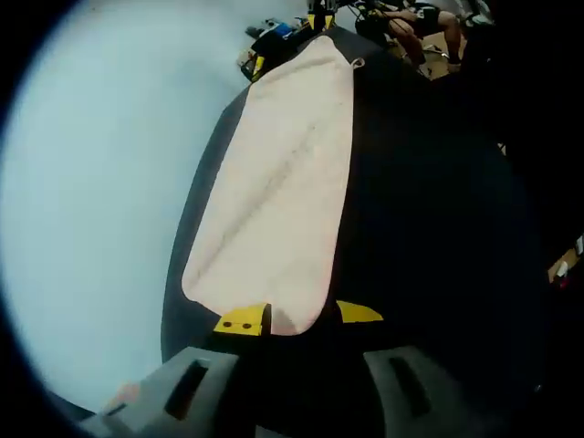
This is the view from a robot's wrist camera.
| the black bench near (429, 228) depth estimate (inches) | 4.0 |
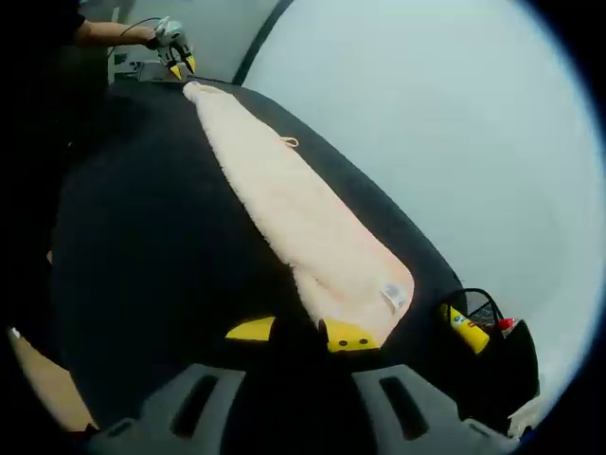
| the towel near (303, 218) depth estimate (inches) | 8.4 |
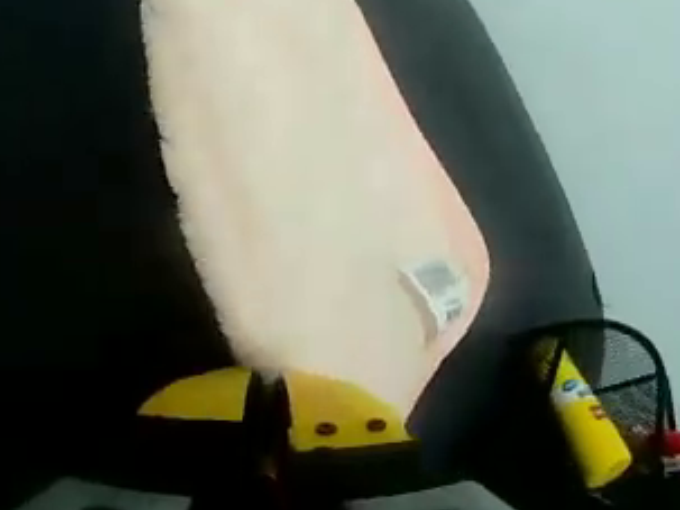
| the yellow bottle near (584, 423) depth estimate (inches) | 9.3 |
